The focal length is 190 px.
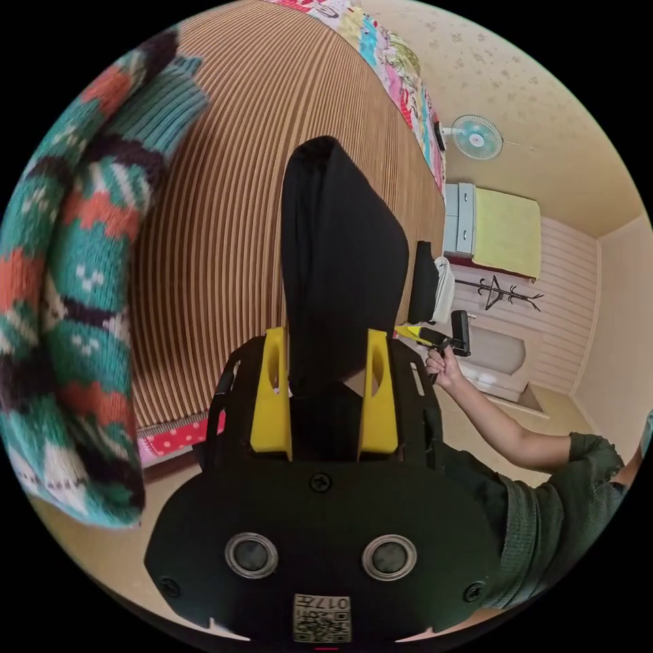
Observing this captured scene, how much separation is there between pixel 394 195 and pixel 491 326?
286.3 centimetres

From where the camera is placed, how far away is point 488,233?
5.524 ft

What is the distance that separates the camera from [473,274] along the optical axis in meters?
2.17

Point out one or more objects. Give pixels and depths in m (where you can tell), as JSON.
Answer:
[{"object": "fan", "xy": [476, 136]}, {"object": "black pants", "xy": [340, 252]}, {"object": "cabinet", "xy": [465, 219], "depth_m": 1.733}, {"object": "coat rack", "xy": [500, 292]}]

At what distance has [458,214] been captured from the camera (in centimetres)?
176.8

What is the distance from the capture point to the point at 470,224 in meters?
1.72

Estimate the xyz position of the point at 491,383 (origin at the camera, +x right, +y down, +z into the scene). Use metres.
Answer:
(2.650, 0.831, 2.396)

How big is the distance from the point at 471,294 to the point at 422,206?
90.03 inches

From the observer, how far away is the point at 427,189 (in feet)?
2.33

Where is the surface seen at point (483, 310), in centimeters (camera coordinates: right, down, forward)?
(226.3, -33.4, 225.3)

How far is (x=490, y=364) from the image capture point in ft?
7.76

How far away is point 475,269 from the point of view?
212.3 cm

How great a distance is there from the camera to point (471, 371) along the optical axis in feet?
8.49

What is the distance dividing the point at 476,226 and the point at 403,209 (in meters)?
2.20
